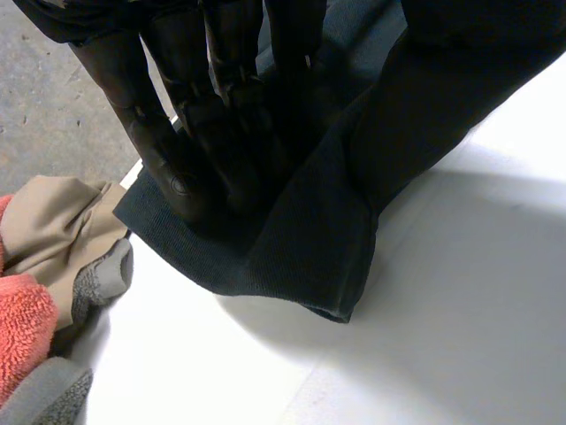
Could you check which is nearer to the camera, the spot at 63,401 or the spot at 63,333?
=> spot at 63,401
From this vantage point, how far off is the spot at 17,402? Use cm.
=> 16.0
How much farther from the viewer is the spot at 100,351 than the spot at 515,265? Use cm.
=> 10.8
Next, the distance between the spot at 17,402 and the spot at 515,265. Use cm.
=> 21.6
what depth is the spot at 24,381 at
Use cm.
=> 17.0
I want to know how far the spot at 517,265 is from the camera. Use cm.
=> 11.2
